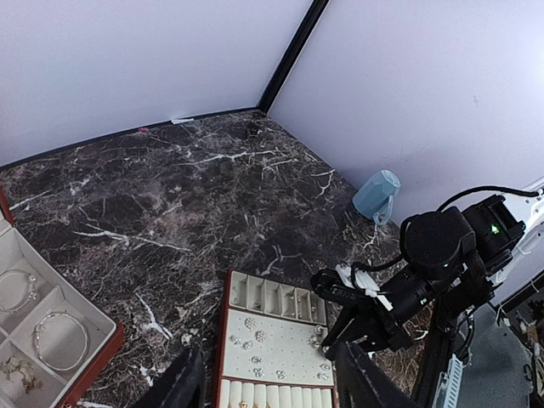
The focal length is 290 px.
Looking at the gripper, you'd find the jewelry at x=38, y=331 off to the left in this shot.
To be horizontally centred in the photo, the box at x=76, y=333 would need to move right.
